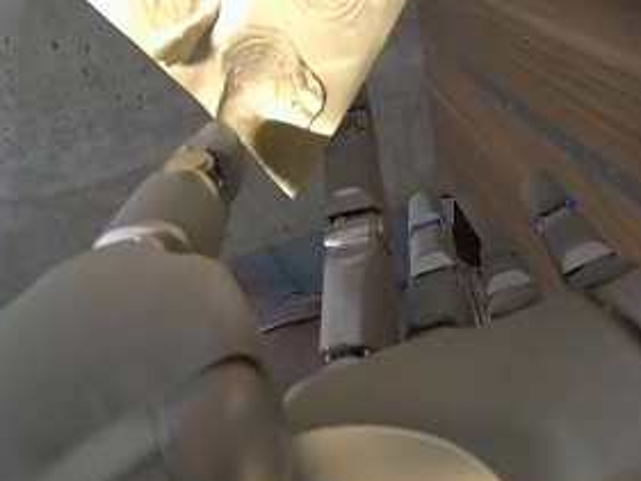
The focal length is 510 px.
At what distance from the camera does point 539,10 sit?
39.8cm

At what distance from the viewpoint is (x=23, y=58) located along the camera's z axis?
0.818 metres

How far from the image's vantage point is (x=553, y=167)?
44.8 centimetres

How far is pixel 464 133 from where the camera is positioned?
0.709 m

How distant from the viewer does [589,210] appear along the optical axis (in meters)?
0.401

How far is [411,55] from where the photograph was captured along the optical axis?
0.859 meters

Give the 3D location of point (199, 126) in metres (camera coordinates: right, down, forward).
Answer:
(-0.211, -0.186, 0.887)

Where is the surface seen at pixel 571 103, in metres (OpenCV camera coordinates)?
(0.196, -0.099, 0.384)

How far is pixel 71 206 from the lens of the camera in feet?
3.090

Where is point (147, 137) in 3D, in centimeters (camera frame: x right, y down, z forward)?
(-30.3, -16.8, 89.1)

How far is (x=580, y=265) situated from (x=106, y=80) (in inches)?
34.20

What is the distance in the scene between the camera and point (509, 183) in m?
0.571

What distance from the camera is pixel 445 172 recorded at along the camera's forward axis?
0.881m

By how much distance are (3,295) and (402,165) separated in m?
0.811
